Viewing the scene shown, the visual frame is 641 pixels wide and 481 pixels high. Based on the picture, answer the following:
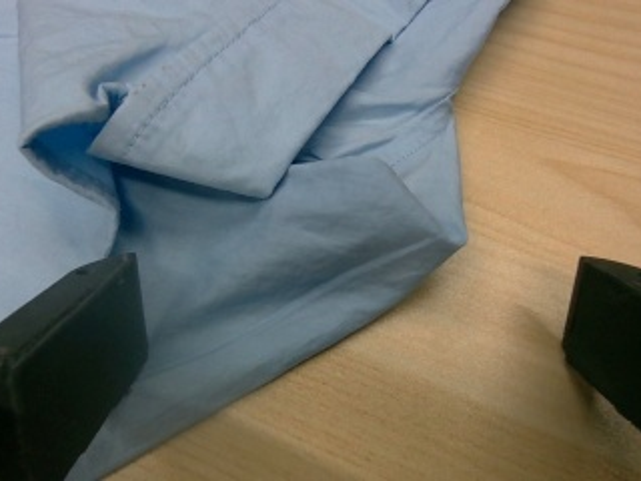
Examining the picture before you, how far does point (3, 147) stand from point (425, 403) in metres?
0.117

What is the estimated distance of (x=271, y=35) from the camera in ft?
0.405

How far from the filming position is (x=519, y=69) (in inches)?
5.36

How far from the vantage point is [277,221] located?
0.089 m

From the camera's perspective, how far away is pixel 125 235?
94 millimetres

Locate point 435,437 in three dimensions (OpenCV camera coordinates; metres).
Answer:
(0.023, 0.040, 0.089)

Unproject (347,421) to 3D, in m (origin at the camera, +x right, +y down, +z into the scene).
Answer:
(0.006, 0.037, 0.089)

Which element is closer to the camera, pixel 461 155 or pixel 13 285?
pixel 13 285

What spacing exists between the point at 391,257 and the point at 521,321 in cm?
3.8

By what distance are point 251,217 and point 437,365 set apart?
0.051m

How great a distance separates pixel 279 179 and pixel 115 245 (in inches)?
1.50

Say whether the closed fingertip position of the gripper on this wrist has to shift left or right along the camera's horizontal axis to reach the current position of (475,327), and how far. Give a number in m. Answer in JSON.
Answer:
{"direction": "right", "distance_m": 0.028}

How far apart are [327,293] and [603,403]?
0.209 feet

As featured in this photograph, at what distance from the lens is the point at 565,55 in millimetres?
140

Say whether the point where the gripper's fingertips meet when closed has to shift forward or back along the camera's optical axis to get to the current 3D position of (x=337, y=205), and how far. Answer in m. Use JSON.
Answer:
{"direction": "back", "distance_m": 0.026}

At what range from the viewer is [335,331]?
0.286ft

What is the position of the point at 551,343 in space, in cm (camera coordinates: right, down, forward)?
(5.2, 2.3, 9.8)

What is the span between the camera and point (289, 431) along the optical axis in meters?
0.088

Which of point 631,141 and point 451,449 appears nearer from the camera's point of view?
point 451,449

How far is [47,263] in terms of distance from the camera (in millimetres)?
92

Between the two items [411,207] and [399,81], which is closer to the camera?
[411,207]

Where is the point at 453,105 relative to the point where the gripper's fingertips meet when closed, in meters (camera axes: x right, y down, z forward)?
(0.031, -0.045, 0.012)

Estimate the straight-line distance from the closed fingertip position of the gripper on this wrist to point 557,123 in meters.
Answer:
0.076

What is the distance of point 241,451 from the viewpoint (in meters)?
0.086

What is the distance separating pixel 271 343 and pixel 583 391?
68 mm
